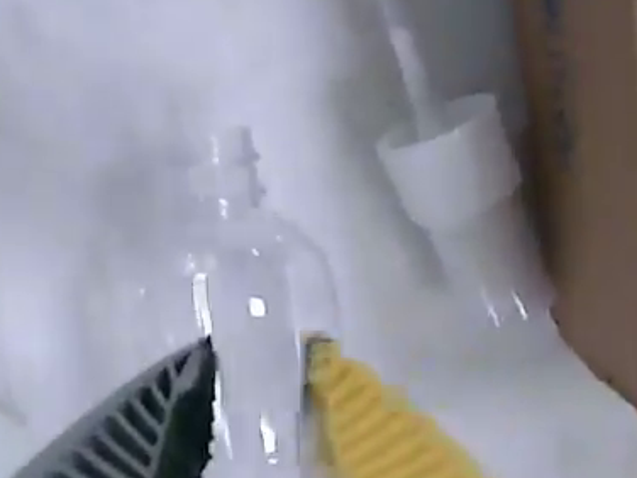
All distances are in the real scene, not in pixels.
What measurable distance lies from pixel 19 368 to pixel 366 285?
73 mm

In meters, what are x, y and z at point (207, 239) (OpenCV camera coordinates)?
(-0.022, 0.000, 0.148)

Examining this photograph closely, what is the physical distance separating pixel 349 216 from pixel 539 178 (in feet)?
0.114

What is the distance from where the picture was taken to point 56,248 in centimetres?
14.6

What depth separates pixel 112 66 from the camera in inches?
5.36

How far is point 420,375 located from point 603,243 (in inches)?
2.24

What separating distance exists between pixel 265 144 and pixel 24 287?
5.6cm

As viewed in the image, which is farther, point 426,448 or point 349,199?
point 349,199

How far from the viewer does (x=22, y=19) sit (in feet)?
0.434

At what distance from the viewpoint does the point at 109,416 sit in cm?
10.5

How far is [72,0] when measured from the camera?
0.433ft

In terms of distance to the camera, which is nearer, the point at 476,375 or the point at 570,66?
the point at 570,66

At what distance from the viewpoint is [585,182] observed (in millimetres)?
118

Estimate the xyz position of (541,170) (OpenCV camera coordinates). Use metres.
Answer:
(0.039, -0.012, 0.139)

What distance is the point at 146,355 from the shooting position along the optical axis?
6.11 inches

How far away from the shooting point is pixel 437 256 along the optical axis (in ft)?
0.497

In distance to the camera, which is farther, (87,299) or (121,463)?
(87,299)

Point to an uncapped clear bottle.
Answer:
(249, 268)
